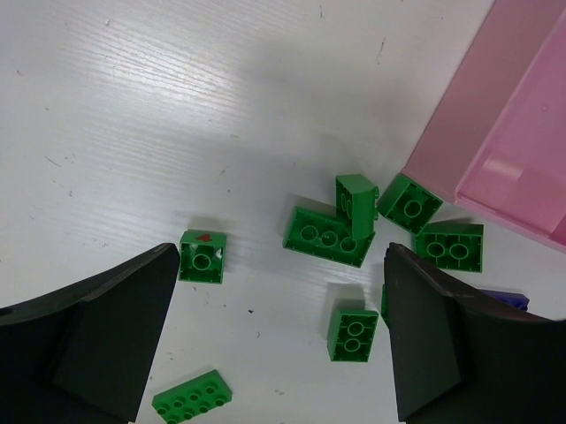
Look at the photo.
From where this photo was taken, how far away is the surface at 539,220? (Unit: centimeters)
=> 27.7 cm
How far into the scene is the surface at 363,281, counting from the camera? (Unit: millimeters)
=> 286 mm
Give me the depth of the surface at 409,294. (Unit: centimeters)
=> 10.3 cm
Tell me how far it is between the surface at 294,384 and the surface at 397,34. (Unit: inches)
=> 11.7 in
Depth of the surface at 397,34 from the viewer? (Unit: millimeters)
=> 225 mm
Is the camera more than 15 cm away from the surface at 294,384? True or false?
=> True
